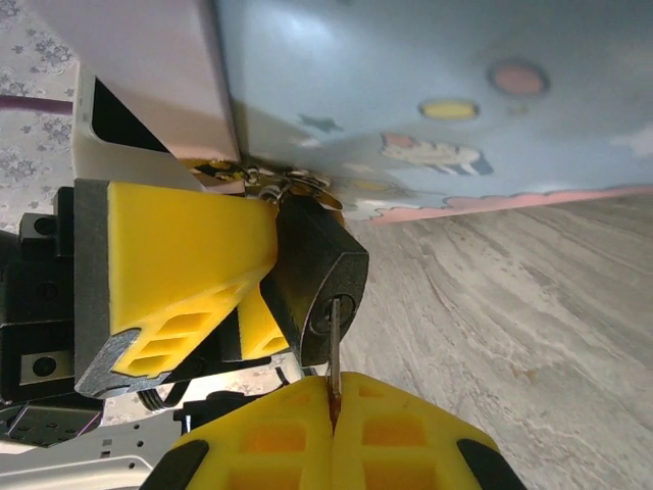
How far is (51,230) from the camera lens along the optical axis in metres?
0.126

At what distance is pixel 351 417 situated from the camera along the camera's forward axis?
71 millimetres

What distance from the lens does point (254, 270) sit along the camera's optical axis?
93 millimetres

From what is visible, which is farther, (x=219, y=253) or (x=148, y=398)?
(x=148, y=398)

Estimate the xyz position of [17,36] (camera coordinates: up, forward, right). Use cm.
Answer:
(31.1, 58.7, -46.0)

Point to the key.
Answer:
(334, 342)

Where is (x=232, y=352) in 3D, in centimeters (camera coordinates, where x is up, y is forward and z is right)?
(-3.7, 13.7, -3.3)

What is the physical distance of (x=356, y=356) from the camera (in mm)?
314

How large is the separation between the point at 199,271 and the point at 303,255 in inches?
0.91

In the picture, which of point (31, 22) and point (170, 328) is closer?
point (170, 328)

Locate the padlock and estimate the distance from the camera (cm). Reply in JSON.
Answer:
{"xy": [310, 270], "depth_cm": 8.8}

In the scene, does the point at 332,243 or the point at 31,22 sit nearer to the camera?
the point at 332,243

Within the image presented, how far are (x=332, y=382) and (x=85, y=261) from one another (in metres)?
0.062

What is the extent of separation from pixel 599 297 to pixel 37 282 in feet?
0.526

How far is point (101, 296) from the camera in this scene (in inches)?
3.29

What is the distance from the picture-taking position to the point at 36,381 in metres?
0.121

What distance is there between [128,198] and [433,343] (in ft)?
0.499

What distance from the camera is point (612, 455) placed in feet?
0.326

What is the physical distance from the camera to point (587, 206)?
0.104m
